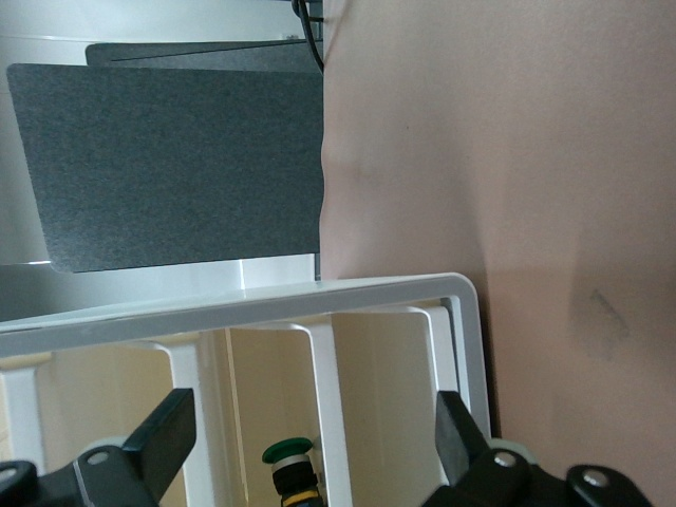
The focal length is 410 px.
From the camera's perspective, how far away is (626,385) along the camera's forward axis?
144 millimetres

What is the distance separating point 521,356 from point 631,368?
0.060 m

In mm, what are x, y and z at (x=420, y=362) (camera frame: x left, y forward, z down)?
(-46, 239, 61)

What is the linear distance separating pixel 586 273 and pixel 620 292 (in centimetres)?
1.6

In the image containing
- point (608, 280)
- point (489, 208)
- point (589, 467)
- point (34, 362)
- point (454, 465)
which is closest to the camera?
point (589, 467)

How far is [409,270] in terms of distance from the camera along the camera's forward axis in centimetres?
32.5

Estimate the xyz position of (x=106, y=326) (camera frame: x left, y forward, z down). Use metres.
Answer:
(0.102, 0.176, 0.030)

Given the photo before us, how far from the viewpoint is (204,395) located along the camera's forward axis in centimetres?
19.5

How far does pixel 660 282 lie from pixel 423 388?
5.55 inches

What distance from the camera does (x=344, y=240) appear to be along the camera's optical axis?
0.513 metres

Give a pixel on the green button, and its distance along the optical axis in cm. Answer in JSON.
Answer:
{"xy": [288, 457], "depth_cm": 30.3}

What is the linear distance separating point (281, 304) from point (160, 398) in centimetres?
8.3

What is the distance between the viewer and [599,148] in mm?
148

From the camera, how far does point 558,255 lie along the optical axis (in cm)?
17.1

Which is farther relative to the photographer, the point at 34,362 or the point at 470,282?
the point at 470,282

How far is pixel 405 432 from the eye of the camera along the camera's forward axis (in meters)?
0.241

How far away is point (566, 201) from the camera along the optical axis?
165 millimetres

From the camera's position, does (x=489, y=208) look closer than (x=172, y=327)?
No
